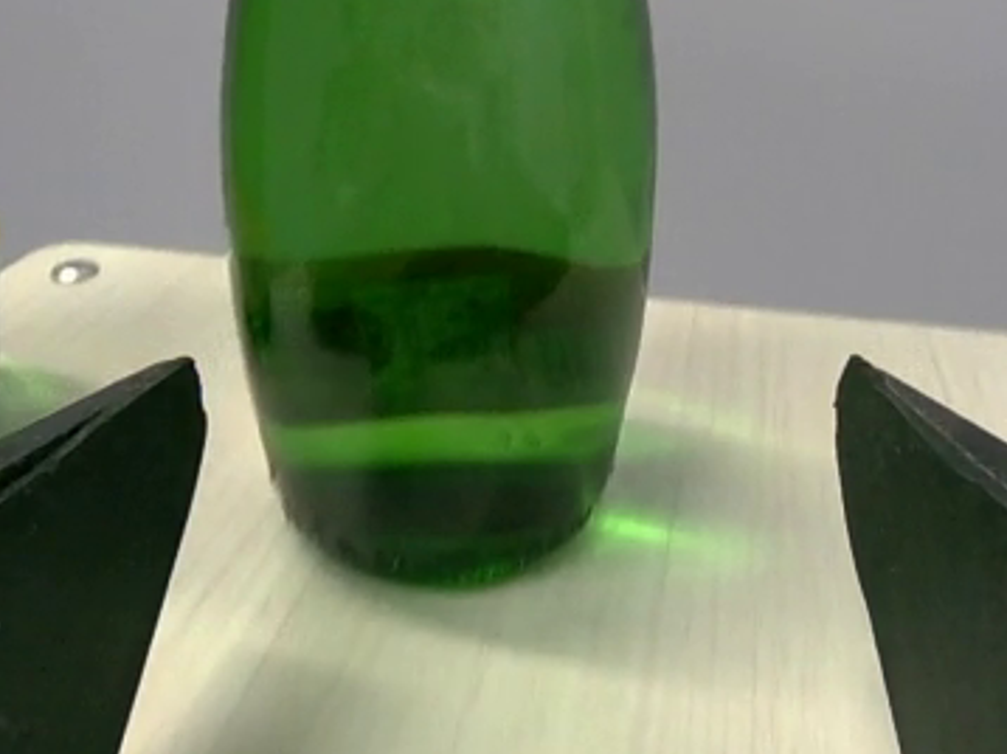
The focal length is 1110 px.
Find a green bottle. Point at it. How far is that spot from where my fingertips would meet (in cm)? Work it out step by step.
Where the fingertips would meet: at (512, 392), depth ≈ 14.9 cm
Green bottle: at (437, 71), depth ≈ 14.7 cm
Ahead = object depth - fingertip depth = 14.7 - 14.9 = -0.2 cm
Right of the fingertips ≈ -1.0 cm
Down from the fingertips ≈ -4.3 cm
Distance = √(ahead² + right² + down²) = √((-0.2)² + (-1.0)² + (-4.3)²) = 4.4 cm
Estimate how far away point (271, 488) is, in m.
0.200
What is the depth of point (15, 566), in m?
0.100
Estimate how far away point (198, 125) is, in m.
0.458
